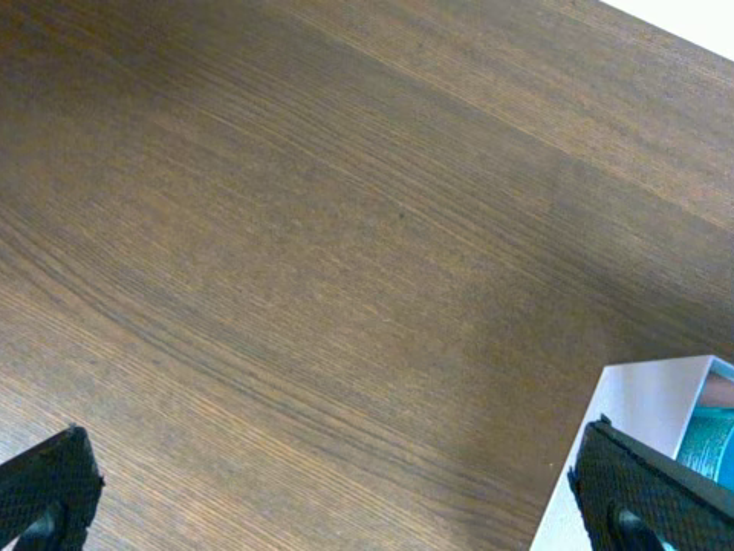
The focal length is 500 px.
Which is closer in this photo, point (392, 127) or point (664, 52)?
point (392, 127)

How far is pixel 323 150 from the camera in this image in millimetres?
364

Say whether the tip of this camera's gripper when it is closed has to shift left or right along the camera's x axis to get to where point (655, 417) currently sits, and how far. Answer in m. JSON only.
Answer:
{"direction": "right", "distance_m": 0.157}

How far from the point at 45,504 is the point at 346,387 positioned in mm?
252

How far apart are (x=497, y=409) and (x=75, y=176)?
0.331 metres

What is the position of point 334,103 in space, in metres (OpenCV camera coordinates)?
(-0.025, -0.130, 0.374)

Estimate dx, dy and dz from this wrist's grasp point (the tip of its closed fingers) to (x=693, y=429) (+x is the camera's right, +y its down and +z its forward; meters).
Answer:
(0.171, 0.044, 0.162)

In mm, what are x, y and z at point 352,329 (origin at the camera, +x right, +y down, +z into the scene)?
(-10, 36, 332)

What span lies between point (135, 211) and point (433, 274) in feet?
0.694

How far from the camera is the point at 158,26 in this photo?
376 mm

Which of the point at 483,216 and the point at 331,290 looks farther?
the point at 483,216

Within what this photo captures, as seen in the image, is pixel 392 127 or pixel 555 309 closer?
pixel 555 309

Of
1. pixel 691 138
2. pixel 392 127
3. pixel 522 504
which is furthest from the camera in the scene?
pixel 691 138

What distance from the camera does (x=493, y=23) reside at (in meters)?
0.408

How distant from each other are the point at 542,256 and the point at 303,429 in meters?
0.204

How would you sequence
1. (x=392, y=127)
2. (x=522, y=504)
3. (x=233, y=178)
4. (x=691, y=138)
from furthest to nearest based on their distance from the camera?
(x=691, y=138) → (x=392, y=127) → (x=233, y=178) → (x=522, y=504)

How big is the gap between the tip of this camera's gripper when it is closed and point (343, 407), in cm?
23.0

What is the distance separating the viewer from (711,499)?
0.219ft

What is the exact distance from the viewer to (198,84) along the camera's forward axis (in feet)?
1.202

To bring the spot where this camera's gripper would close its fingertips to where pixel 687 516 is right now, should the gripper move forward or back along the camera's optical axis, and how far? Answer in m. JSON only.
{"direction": "back", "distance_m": 0.027}

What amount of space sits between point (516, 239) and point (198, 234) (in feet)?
0.736

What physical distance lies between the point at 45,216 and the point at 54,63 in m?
0.123

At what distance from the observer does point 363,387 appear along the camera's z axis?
32.3cm

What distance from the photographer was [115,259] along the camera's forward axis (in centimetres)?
32.7

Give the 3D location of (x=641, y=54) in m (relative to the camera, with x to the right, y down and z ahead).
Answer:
(0.224, -0.181, 0.414)

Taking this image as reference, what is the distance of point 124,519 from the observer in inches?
11.39

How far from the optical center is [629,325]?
13.94 inches
